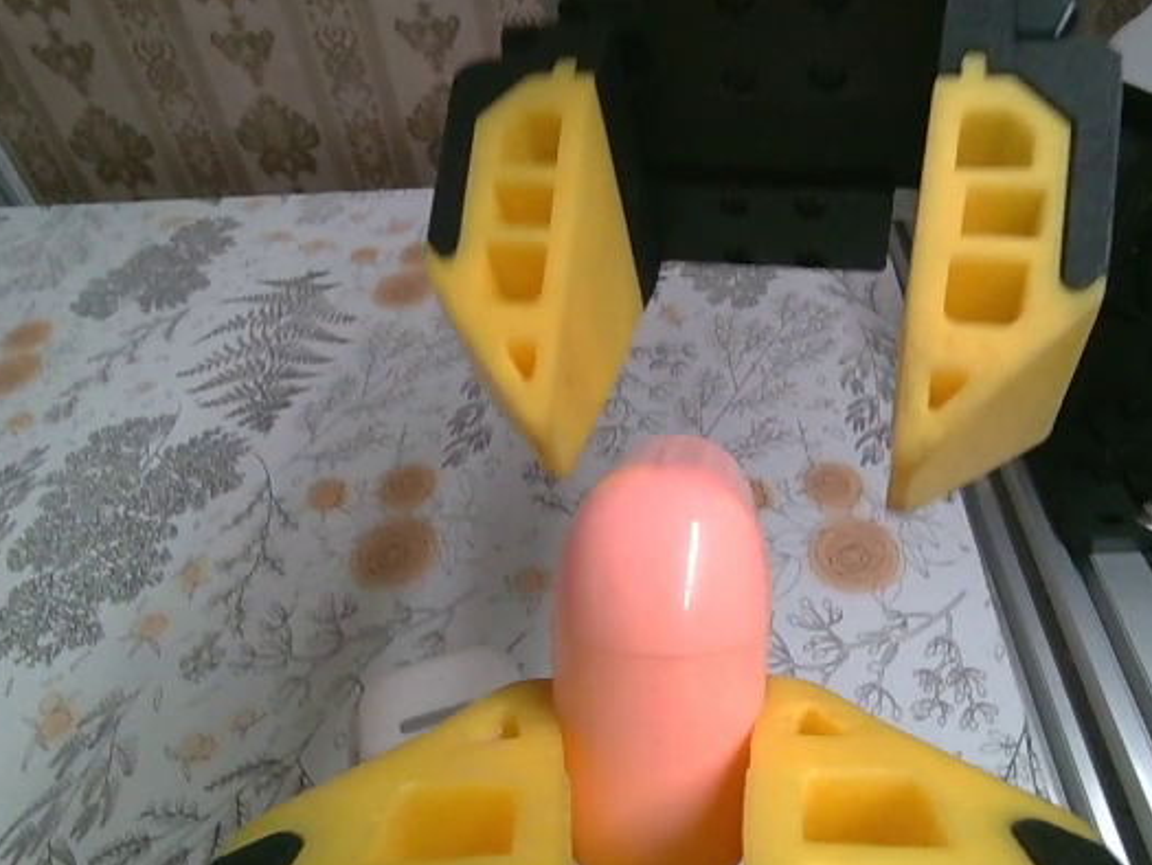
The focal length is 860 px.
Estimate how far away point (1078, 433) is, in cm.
39.3
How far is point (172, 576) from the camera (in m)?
0.382
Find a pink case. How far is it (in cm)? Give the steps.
Location: (663, 604)
Edge pixels: (554, 671), (764, 671)
Size in the image = 764 - 554 = 210 px
True size ~ 1.9 cm
Depth = focal length * true size / size in the image = 860 * 1.9 / 210 = 7.8 cm
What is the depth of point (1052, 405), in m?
0.126
